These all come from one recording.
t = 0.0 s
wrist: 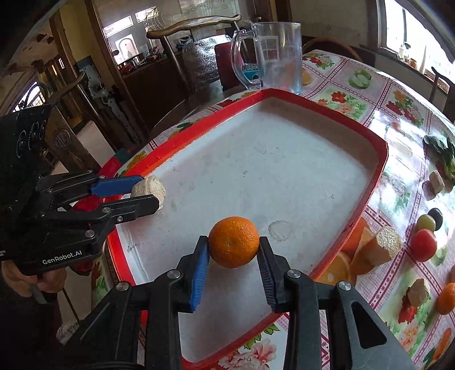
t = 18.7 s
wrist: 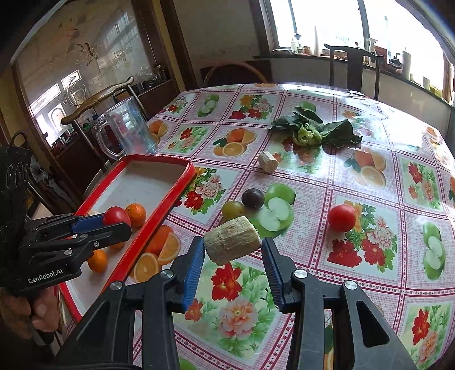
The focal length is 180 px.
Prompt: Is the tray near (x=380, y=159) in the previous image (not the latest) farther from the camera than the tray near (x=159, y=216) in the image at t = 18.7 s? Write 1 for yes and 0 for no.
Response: 0

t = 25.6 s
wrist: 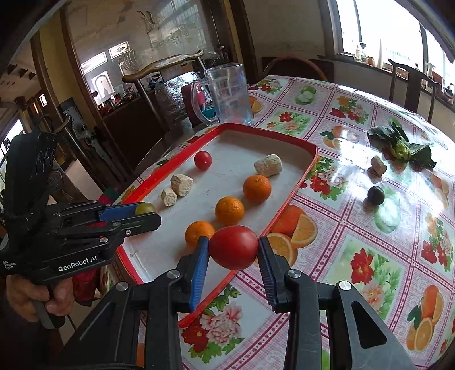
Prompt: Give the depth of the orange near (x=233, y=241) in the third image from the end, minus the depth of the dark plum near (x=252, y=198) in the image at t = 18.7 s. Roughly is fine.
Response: -10 cm.

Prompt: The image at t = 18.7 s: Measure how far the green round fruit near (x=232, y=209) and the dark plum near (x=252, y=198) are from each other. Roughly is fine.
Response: 3 cm.

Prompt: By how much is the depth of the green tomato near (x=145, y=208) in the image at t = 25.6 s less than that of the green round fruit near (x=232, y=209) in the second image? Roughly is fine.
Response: 3 cm.

